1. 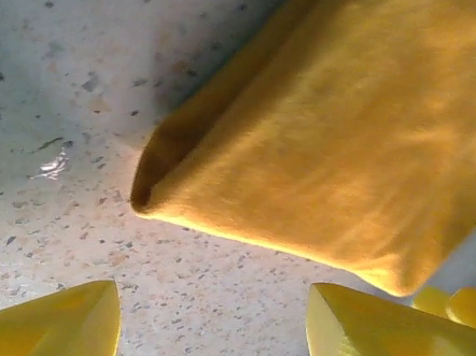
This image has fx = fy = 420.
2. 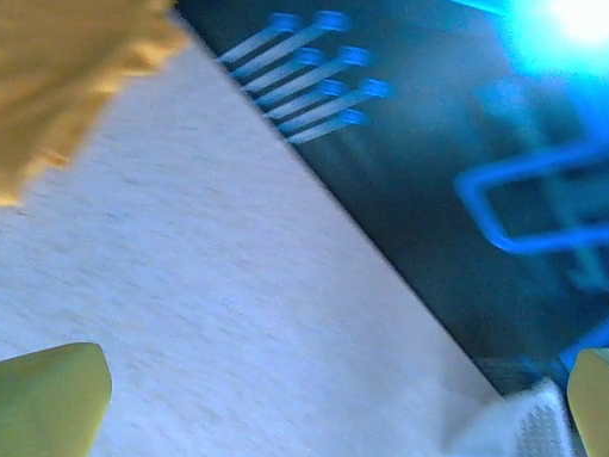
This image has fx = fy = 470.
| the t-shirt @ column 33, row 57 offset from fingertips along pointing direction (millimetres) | 219 |
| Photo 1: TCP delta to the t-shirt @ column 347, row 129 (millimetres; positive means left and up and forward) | (-35, 27, 34) |
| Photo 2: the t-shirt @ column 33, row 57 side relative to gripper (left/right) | left |
